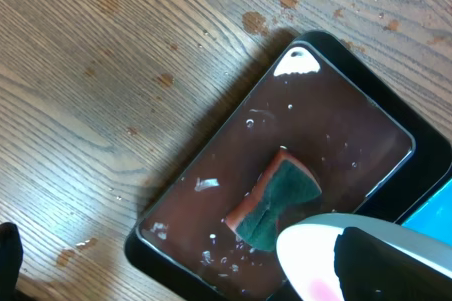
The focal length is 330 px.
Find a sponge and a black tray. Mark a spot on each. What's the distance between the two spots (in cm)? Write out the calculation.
Sponge: pixel (288, 187), depth ≈ 30.6 cm
Black tray: pixel (423, 169), depth ≈ 30.4 cm
Difference in the image plane ≈ 12.9 cm
Depth difference = 30.6 - 30.4 = 0.2 cm
Distance = sqrt(difference in the image plane^2 + depth difference^2) = sqrt(12.9^2 + 0.2^2) = 12.9 cm
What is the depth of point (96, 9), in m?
0.292
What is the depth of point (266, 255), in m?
0.348
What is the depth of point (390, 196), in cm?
31.7
